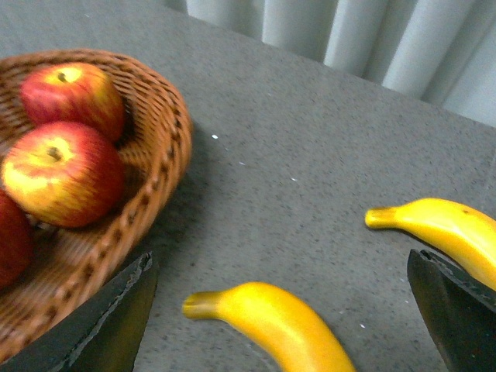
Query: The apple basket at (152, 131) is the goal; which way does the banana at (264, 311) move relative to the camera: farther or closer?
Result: farther
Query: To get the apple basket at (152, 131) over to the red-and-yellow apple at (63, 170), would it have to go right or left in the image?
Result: left
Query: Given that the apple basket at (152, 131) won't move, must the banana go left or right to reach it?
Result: left
